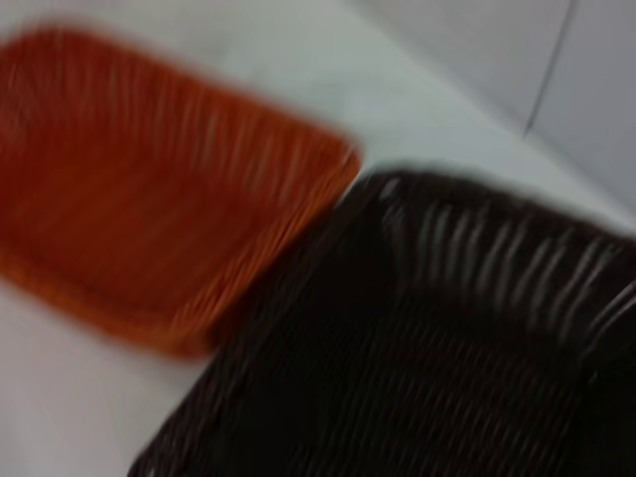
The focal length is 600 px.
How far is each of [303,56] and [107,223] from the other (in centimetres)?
27.2

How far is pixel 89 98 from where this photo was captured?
1.573 feet

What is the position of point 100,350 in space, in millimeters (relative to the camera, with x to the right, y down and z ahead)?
(-139, 68, 376)

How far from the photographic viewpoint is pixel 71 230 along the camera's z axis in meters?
0.424

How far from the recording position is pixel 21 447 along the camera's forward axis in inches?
13.18

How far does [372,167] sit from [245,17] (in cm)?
25.6

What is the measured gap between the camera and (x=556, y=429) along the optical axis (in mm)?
333

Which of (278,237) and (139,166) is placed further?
(139,166)

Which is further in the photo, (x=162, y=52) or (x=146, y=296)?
(x=162, y=52)

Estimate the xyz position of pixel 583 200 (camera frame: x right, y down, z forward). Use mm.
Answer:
(205, -32, 481)

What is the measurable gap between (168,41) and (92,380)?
37.0cm

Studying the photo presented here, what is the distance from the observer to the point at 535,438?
0.328 meters

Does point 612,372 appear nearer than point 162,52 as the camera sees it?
Yes

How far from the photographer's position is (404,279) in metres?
0.388

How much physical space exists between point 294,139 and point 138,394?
18.9 cm

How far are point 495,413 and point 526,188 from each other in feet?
0.708

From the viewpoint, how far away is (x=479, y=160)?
1.664 feet

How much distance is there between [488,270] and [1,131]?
359 millimetres

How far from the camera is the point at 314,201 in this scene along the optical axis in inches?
13.44

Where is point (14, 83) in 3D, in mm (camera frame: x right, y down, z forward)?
(-228, -115, 447)

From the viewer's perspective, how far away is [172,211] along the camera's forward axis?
44.2 cm
